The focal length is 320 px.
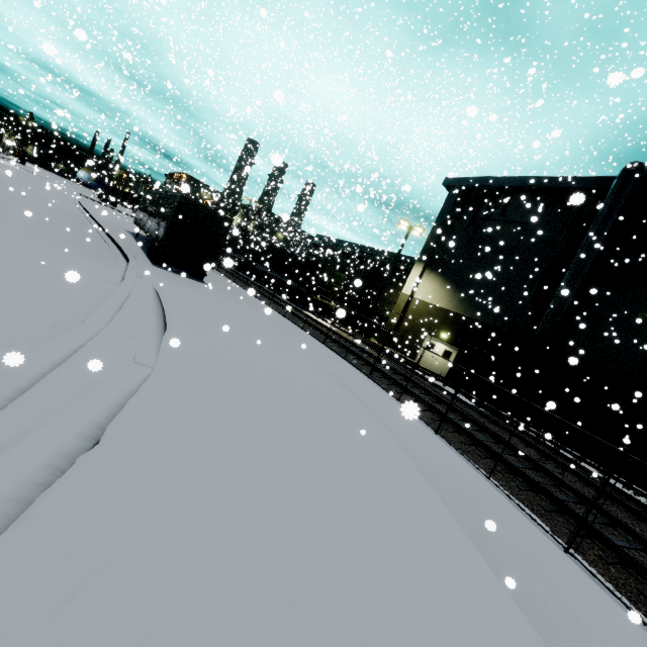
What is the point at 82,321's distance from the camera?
6.42 meters

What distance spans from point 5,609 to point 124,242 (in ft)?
69.6

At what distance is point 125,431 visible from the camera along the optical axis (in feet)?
11.9

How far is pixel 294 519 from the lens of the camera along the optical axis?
3.45 metres

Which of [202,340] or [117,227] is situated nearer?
[202,340]

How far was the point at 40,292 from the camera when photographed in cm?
711

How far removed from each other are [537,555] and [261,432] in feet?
16.4

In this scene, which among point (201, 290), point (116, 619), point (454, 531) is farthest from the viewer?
point (201, 290)

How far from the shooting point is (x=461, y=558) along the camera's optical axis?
159 inches

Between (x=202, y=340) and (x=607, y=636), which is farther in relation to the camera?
(x=202, y=340)

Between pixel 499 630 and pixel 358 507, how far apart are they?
174 cm

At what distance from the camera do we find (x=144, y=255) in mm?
17609

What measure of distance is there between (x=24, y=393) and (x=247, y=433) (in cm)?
257

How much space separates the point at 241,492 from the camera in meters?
3.46

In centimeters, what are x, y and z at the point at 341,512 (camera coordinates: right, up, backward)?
(21, -227, -390)

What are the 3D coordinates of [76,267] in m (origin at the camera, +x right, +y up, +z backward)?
(-7.91, 1.80, -10.35)

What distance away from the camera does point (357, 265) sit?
3762 centimetres

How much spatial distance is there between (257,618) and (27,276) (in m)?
9.07

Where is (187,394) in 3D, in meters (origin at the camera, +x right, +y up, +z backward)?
(-2.11, -1.10, -5.01)

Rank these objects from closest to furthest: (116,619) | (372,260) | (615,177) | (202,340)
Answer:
(116,619), (202,340), (615,177), (372,260)

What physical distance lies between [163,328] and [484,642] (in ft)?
24.4

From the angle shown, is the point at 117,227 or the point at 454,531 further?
the point at 117,227

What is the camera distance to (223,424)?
4637 mm
